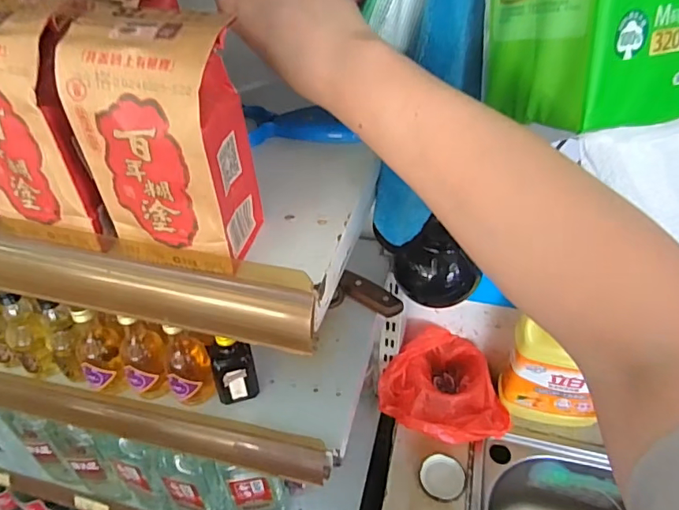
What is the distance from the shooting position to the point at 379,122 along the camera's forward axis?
0.27m

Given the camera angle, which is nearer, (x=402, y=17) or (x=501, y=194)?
(x=501, y=194)

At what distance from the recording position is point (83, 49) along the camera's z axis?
0.675ft

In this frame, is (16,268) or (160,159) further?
(16,268)

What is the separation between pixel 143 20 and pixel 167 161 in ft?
0.20

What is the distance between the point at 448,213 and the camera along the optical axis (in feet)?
0.86

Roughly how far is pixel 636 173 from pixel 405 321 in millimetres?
519

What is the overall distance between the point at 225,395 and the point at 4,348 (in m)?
0.23

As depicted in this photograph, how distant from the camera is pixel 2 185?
263 millimetres

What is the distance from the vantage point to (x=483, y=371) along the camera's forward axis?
29.54 inches

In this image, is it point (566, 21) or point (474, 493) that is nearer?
point (566, 21)

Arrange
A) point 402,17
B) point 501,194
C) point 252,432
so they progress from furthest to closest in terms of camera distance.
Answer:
1. point 252,432
2. point 402,17
3. point 501,194

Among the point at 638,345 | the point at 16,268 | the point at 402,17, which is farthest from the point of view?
the point at 402,17

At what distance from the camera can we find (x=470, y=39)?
1.106ft

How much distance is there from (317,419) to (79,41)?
343 millimetres

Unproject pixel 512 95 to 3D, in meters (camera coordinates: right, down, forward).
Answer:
(0.111, -0.102, 0.313)

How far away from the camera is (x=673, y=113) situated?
28.7 centimetres

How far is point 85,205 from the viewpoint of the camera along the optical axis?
25.9cm

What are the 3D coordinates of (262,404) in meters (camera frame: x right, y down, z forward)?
(-0.072, 0.140, 0.452)

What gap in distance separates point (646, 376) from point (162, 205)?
0.23 meters

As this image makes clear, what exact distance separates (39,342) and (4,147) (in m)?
0.29

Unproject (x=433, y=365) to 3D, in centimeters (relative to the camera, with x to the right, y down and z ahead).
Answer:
(15.5, 18.4, 80.1)

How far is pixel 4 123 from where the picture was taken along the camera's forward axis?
9.19 inches
